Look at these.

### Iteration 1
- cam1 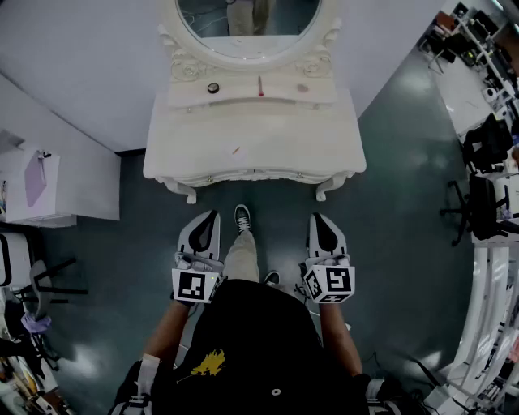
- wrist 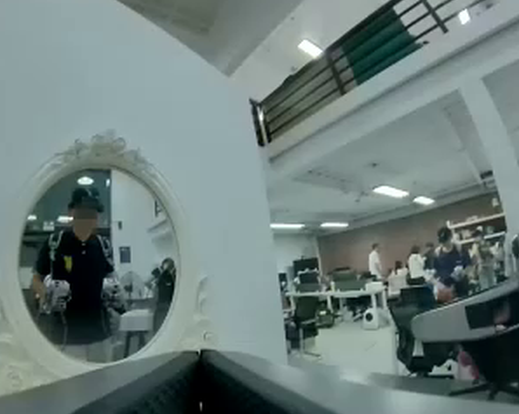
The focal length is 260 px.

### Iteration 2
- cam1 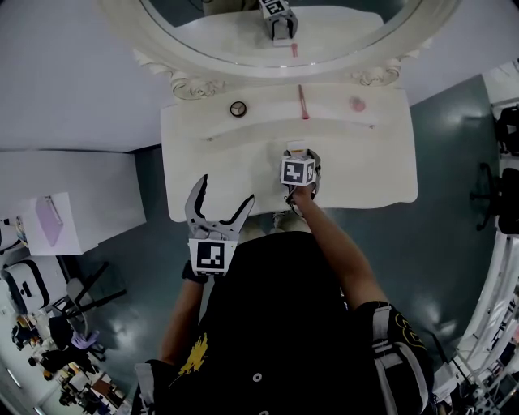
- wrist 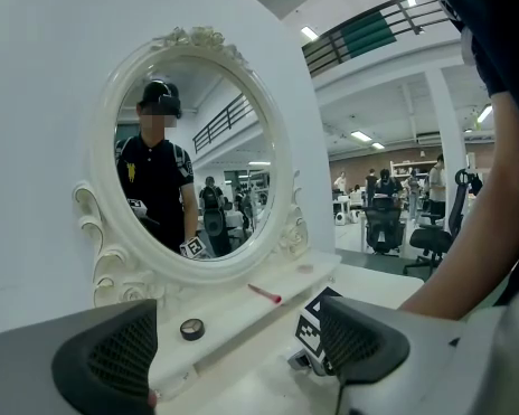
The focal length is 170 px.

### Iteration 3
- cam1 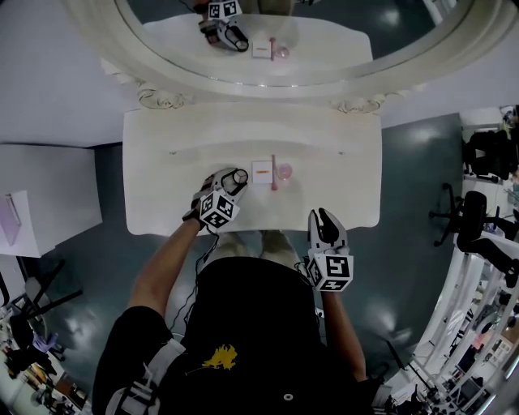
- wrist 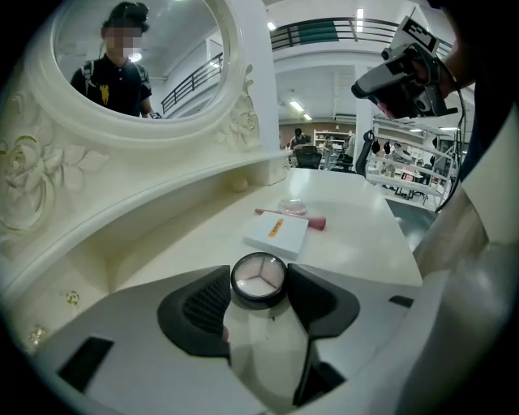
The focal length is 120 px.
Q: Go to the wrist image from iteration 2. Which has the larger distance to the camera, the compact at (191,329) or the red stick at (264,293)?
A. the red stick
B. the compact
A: A. the red stick
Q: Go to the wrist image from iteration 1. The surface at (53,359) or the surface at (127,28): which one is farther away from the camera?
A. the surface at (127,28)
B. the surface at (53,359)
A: A. the surface at (127,28)
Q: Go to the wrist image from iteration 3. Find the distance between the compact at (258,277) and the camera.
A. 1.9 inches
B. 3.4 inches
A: B. 3.4 inches
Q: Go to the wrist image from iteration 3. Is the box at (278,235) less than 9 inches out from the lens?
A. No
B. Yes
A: B. Yes
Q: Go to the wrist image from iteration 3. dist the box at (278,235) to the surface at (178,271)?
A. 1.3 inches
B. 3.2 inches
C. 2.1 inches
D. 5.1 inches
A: D. 5.1 inches
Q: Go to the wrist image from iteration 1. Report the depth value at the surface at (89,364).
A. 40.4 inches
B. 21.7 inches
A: B. 21.7 inches
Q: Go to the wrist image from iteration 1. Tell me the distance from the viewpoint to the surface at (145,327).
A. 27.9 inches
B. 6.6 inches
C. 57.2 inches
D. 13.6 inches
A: A. 27.9 inches
